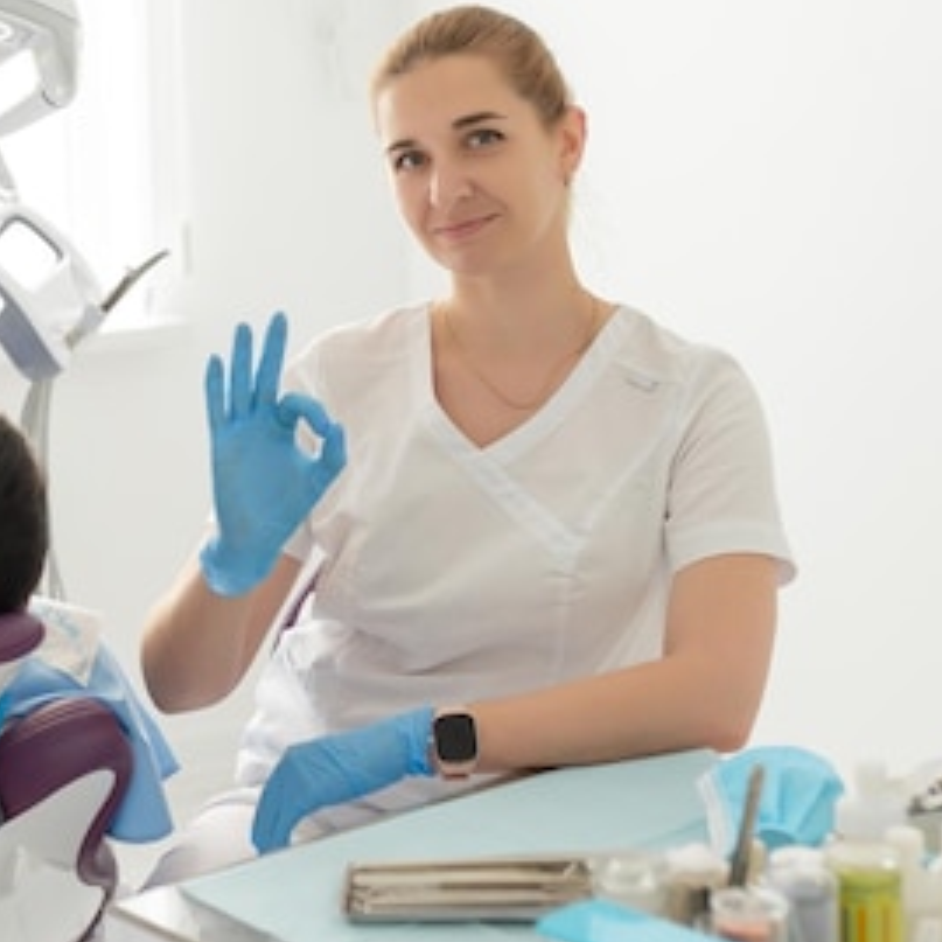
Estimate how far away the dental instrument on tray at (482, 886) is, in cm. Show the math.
Edge pixels: (341, 898), (593, 888)
Actual size: about 14.8 cm
Size in the image = sqrt((593 - 341)^2 + (898 - 888)^2) = 252 px
Focal length: about 2100 px
Distance from the camera = focal length * actual size / size in the image = 2100 * 14.8 / 252 = 123.3 cm
